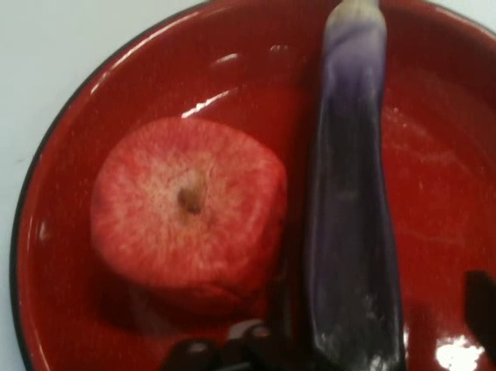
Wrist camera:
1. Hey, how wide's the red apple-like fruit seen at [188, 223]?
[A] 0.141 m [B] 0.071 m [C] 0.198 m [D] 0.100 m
B
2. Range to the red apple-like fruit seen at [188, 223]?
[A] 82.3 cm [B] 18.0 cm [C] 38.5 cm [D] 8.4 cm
B
